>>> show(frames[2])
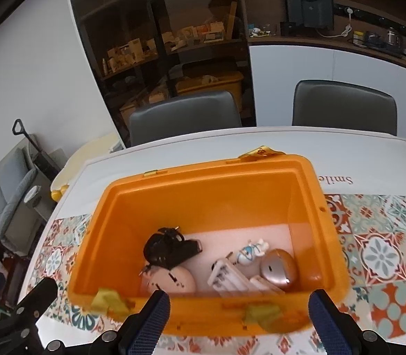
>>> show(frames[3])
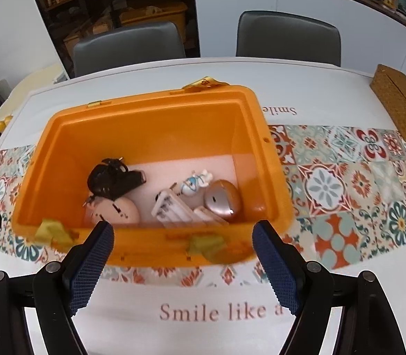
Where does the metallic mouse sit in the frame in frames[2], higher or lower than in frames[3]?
lower
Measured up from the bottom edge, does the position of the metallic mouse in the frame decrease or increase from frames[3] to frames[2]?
decrease
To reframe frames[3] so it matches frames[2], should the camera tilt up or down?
up
